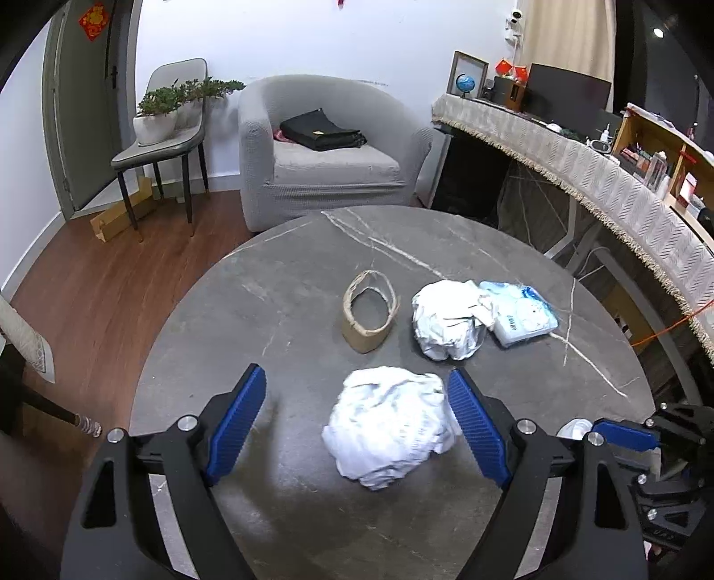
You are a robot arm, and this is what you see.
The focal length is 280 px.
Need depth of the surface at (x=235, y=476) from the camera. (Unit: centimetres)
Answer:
10.5 centimetres.
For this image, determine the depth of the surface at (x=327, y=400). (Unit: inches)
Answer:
5.7 inches.
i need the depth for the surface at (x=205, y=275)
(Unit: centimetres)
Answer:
19.8 centimetres.
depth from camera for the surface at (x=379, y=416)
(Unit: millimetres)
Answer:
109 millimetres.
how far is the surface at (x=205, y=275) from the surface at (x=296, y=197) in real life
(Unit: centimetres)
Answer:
77.1 centimetres.
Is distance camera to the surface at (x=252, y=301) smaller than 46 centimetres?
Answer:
Yes.
